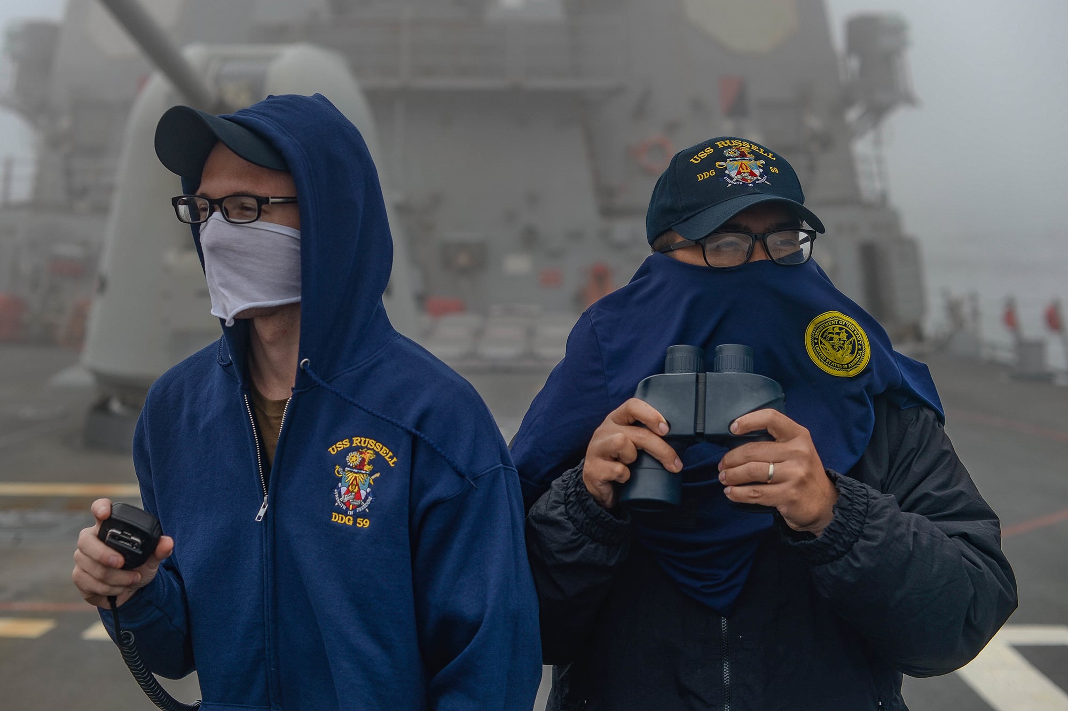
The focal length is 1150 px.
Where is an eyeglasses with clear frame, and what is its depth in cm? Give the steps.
Position in the image: (745, 242)
Endpoints: (659, 250), (811, 244)
Size in pixels = √((811 − 659)² + (250 − 244)²) = 152 px
Physical size ≈ 14.4 cm
Distance = focal length × physical size / size in pixels = 1150 × 14.4 / 152 = 108.9 cm
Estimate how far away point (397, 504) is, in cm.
100.6
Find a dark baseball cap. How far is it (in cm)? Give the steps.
Position in the image: (722, 187)
Endpoints: (649, 202), (794, 174)
Size in pixels = √((794 − 649)² + (202 − 174)²) = 148 px
Physical size ≈ 14.1 cm
Distance = focal length × physical size / size in pixels = 1150 × 14.1 / 148 = 109.6 cm
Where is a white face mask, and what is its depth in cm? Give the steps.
Position in the image: (250, 265)
Endpoints: (204, 256), (299, 274)
Size in pixels = √((299 − 204)² + (274 − 256)²) = 97 px
Physical size ≈ 9.0 cm
Distance = focal length × physical size / size in pixels = 1150 × 9.0 / 97 = 106.7 cm
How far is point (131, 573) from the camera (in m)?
0.998
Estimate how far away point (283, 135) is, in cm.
99.8
